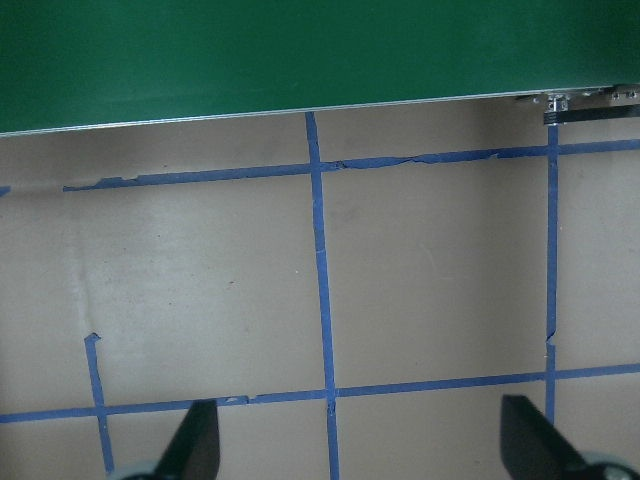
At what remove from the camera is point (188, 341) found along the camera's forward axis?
19.30 inches

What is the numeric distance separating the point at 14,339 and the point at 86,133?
23.1cm

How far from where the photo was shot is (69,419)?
1.642ft

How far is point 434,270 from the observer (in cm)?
48.5

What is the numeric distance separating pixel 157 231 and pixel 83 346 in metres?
0.149

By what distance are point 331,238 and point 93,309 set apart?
25.9 cm

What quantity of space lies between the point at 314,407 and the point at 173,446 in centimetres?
41.1

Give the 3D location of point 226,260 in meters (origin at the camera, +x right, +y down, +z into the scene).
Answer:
(-0.101, 0.022, 0.477)

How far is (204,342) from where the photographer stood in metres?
0.491

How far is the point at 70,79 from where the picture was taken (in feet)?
1.225

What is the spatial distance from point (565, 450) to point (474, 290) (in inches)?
15.36

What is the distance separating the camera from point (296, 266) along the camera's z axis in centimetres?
48.0

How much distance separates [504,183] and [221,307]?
31.9 cm

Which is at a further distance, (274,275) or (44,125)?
(274,275)

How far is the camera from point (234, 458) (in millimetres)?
513

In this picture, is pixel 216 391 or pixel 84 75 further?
pixel 216 391

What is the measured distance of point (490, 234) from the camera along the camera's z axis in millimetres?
481

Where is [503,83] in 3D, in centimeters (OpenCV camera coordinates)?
(14.9, -13.0, 38.4)

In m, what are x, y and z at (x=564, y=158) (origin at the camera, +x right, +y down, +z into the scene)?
(0.245, -0.082, 0.471)

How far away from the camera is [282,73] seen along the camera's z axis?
1.235 ft

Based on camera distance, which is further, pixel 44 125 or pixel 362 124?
pixel 362 124
